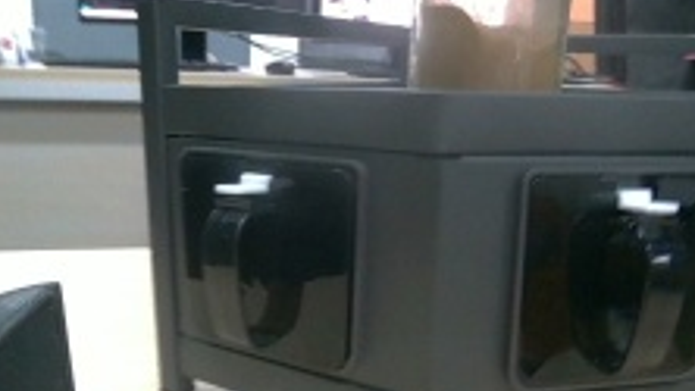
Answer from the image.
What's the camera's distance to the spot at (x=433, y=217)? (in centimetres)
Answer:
24.9 centimetres
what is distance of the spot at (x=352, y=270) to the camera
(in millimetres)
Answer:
273 millimetres
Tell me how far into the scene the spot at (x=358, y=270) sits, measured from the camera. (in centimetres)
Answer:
27.2 centimetres
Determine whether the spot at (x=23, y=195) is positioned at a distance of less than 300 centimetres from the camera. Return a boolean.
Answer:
true
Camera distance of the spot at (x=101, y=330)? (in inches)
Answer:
16.9 inches
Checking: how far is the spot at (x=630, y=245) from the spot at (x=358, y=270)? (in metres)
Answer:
0.102 metres
